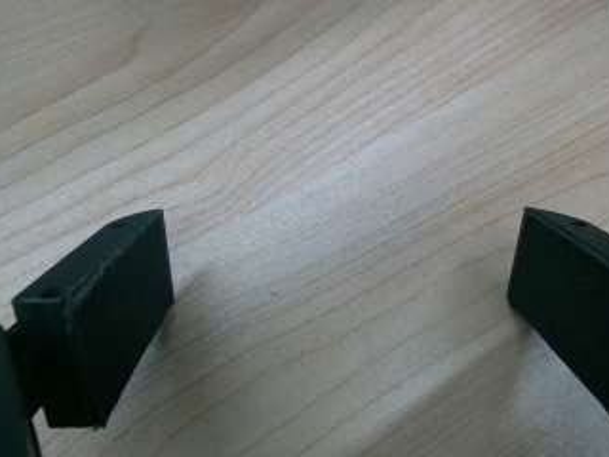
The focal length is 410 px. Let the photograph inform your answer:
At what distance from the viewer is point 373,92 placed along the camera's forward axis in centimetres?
16.0

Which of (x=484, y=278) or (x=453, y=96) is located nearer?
(x=484, y=278)

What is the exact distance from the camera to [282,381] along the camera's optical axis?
0.378ft

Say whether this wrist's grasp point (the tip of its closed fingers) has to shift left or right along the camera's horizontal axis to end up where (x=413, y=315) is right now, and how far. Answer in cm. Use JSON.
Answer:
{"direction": "right", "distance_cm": 2.2}

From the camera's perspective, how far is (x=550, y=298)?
8.9cm

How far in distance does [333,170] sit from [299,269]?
38 mm

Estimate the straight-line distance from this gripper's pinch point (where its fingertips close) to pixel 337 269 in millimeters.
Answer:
17

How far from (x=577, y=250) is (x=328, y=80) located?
4.44 inches

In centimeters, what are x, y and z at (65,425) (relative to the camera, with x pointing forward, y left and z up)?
(7.1, 4.1, -3.4)

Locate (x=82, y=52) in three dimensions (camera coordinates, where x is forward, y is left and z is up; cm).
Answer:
(17.2, 9.2, 7.4)

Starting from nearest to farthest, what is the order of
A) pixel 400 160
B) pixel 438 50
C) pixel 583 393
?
pixel 583 393, pixel 400 160, pixel 438 50

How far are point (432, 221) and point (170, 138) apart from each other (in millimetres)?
98

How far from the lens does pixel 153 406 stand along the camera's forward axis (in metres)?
0.113

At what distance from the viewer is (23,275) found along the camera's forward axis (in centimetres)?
13.1

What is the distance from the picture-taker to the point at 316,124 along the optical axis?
15.3 cm

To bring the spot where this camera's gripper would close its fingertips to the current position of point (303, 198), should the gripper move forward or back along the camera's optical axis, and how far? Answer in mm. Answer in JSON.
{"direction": "forward", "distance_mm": 27}

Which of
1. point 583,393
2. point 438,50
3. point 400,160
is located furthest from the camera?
point 438,50

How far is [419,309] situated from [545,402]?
0.134 ft

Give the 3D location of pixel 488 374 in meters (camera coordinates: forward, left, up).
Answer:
(0.115, -0.052, -0.041)

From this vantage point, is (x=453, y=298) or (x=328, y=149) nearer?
(x=453, y=298)

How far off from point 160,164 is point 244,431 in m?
0.092

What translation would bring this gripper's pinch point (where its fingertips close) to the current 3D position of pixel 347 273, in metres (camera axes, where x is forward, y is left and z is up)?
(0.015, -0.003, -0.006)

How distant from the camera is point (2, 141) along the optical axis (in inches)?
6.04

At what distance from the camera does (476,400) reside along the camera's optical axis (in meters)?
0.112

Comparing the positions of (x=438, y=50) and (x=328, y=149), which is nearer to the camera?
(x=328, y=149)

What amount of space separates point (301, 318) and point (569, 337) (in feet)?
0.223

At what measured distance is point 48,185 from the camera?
0.475ft
